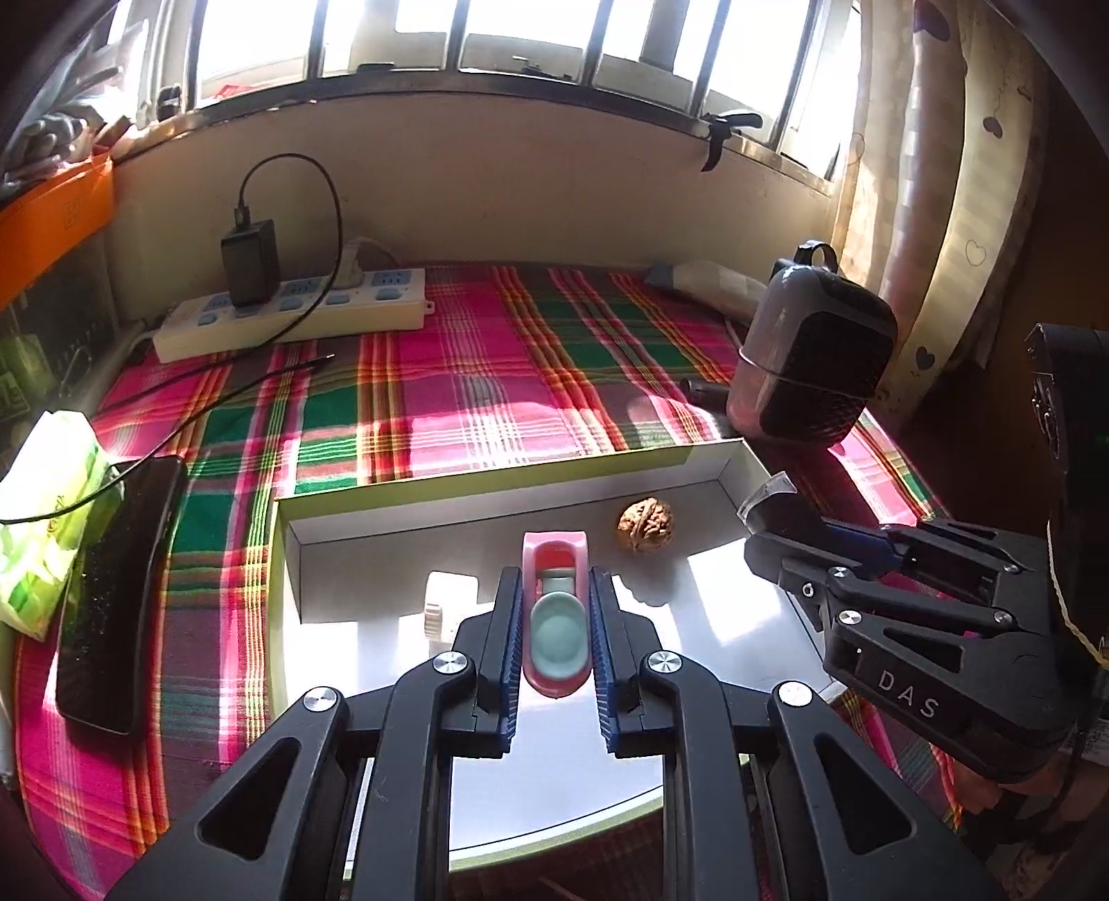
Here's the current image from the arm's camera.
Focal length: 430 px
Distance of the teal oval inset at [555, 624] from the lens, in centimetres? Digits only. 10.1
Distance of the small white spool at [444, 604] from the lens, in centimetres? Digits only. 14.5
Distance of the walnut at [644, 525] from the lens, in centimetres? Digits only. 19.1
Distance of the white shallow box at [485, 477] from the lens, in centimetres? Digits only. 18.3
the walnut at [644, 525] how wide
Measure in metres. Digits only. 0.026
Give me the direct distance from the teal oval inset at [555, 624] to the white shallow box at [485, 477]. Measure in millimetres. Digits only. 94
